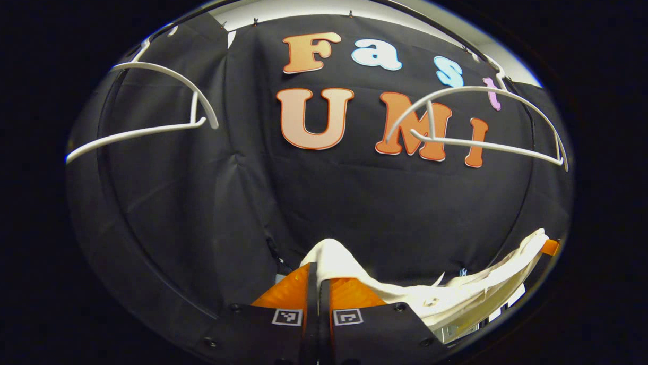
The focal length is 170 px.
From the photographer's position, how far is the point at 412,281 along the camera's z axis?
84.3 cm

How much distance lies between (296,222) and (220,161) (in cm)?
51.9

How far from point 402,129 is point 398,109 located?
9.7cm

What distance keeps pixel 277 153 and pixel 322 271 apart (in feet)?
2.342

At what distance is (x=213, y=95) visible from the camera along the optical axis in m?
0.546

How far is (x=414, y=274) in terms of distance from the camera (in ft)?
2.691

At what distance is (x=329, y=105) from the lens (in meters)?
0.606

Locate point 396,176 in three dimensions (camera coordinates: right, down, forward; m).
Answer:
(0.311, -0.033, 0.684)

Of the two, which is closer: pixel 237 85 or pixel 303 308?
pixel 303 308

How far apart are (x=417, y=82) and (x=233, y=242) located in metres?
1.174

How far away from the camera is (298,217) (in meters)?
0.851

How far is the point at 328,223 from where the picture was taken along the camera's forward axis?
0.816 metres

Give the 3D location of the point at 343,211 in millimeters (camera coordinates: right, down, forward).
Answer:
(93, 155, 779)

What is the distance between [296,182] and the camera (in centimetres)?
78.1

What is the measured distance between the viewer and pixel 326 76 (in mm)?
573

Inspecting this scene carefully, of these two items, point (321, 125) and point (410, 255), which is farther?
point (410, 255)

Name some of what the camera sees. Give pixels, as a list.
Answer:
- cream garment (457, 295)

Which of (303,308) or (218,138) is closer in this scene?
(303,308)
